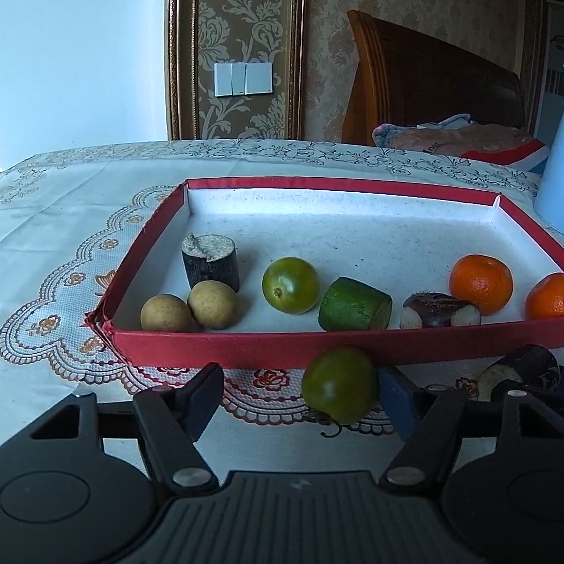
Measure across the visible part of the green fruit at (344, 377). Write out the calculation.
Real span: about 3.0 cm
Edge pixels: (326, 413), (359, 350)
Apparent span = sqrt((359 - 326)^2 + (413 - 350)^2) = 71 px
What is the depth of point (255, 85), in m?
0.87
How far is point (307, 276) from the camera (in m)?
0.21
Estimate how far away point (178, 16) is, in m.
0.64
